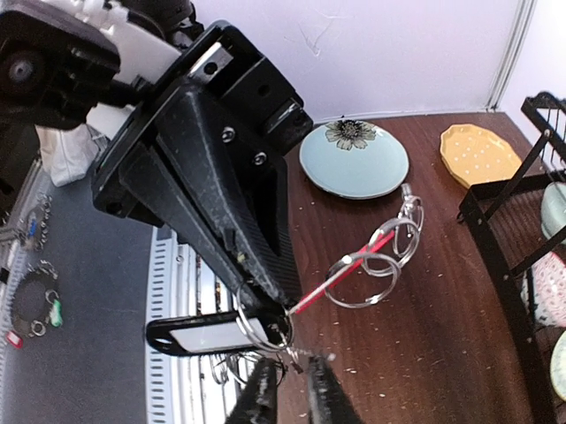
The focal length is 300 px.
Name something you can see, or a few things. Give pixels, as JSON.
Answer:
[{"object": "keyring", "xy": [354, 265]}]

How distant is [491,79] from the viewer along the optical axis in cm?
61.7

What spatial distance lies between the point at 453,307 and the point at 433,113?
1.682 ft

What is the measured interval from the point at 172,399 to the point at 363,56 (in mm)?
694

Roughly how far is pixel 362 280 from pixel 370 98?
43.9cm

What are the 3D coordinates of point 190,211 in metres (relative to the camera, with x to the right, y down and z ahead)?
(-0.031, 0.001, 0.093)

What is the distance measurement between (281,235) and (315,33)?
54.0cm

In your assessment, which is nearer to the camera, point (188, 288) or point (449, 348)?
point (449, 348)

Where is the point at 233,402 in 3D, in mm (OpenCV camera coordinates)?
(-14, 49, 65)

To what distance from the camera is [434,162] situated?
534 mm

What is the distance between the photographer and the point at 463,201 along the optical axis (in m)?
0.431

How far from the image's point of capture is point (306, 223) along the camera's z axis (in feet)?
1.552

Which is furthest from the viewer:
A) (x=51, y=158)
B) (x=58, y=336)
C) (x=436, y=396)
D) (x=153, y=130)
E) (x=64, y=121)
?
(x=51, y=158)

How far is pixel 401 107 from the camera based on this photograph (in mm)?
676

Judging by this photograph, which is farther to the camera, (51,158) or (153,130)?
(51,158)

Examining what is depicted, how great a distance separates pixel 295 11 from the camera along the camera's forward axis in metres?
0.476

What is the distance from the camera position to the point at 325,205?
0.492m

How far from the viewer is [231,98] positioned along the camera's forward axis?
12.0 centimetres
